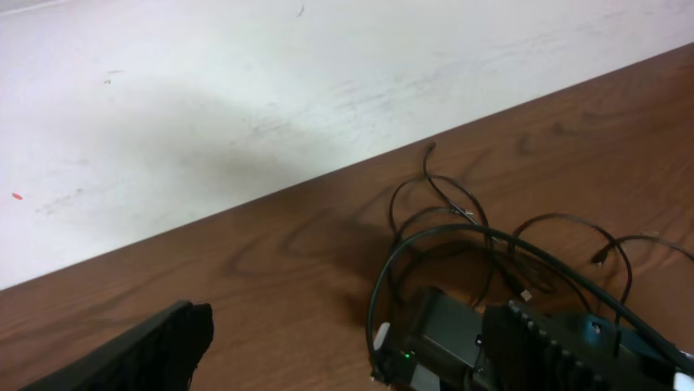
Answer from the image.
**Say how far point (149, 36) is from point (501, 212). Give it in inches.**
20.6 inches.

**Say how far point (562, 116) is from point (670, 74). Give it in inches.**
11.0 inches.

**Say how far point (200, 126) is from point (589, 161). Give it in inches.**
24.8 inches.

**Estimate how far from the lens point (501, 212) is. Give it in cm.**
56.5 centimetres.

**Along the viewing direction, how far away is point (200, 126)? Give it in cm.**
42.3 centimetres.

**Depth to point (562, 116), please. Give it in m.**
0.666 metres.

